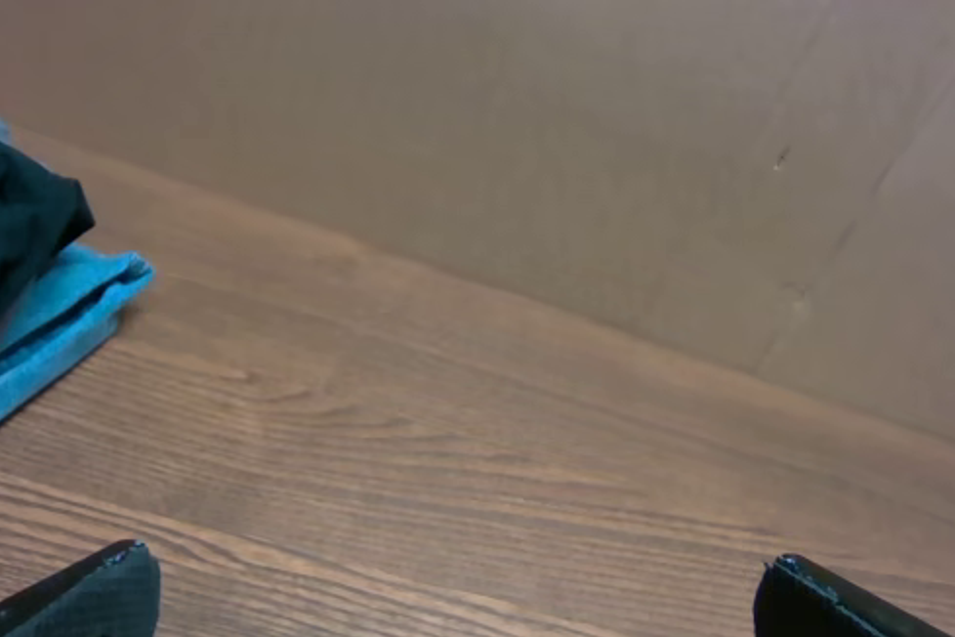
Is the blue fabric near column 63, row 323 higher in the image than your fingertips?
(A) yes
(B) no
(A)
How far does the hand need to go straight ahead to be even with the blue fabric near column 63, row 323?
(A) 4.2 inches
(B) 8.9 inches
(B)
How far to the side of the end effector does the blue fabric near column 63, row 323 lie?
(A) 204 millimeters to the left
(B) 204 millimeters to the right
(A)
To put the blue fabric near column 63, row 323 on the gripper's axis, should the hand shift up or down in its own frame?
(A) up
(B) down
(B)
